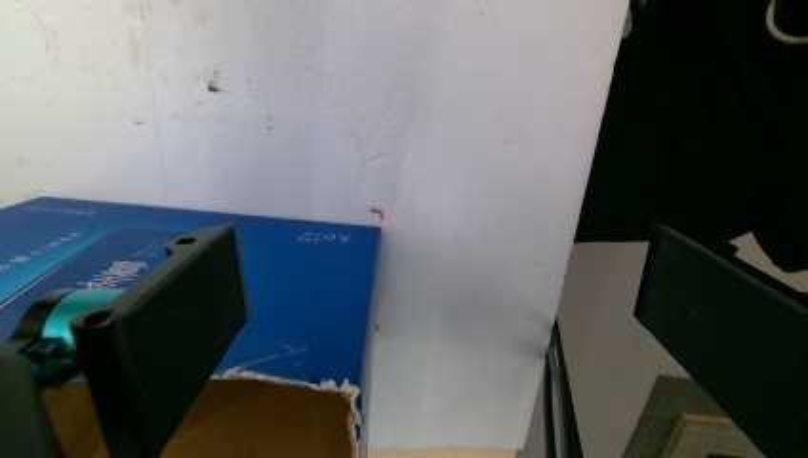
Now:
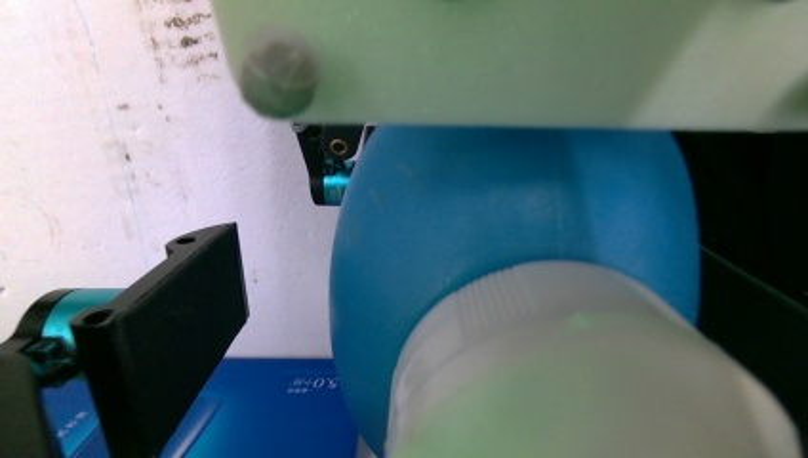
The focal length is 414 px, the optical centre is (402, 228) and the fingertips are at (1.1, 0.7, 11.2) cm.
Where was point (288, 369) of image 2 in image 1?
[297, 226]
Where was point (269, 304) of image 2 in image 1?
[282, 157]
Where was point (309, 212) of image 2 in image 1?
[338, 55]
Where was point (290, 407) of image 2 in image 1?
[300, 256]
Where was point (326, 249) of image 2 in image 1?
[351, 98]
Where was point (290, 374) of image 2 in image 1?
[300, 228]
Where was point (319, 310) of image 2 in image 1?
[338, 168]
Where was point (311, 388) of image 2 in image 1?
[322, 239]
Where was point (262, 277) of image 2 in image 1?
[277, 124]
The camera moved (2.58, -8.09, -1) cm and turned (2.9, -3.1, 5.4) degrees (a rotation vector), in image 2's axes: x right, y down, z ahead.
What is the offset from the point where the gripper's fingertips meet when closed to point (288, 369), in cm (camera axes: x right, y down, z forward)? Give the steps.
Match in image 1: (297, 226)
Lens distortion: small
With the camera's turn undone = (297, 226) rotated by (-2.9, 3.1, -5.4) degrees = (322, 256)
Parallax in y = 256 - 369 = -113 px
Pixels from centre = 256 - 228 = 28 px
Depth = (focal length · move down - pixels from centre · move ahead) / parallax = (414 · (-8.09) - 28 · (-1)) / (-113) = (-3349.26 - (-28)) / (-113) = -3321.26 / (-113) = 29.4 cm
Right of the camera = (x - centre x) · depth / focal length = (288 - 402) · 29.4 / 414 = -8.1 cm
Down from the camera = (y - centre y) · depth / focal length = (369 - 228) · 29.4 / 414 = 10.0 cm
Offset = (right, down, depth) - fingertips = (-8.1, 10.0, 29.4) - (1.1, 0.7, 11.2) = (-9.2, 9.3, 18.2) cm
Would the fingertips close on that exact spot? no
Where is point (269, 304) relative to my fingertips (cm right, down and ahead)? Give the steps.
Match in image 1: (282, 157)
Lens distortion: small
With the camera's turn undone = (282, 157) rotated by (-2.9, 3.1, -5.4) degrees = (302, 190)
Parallax in y = 190 - 304 = -114 px
Pixels from centre = 190 - 228 = -38 px
Depth = (focal length · move down - pixels from centre · move ahead) / parallax = (414 · (-8.09) - (-38) · (-1)) / (-114) = (-3349.26 - 38) / (-114) = -3387.26 / (-114) = 29.7 cm
Right of the camera = (x - centre x) · depth / focal length = (269 - 402) · 29.7 / 414 = -9.5 cm
Down from the camera = (y - centre y) · depth / focal length = (304 - 228) · 29.7 / 414 = 5.5 cm
Offset = (right, down, depth) - fingertips = (-9.5, 5.5, 29.7) - (1.1, 0.7, 11.2) = (-10.6, 4.8, 18.5) cm
Would the fingertips close on that exact spot? no
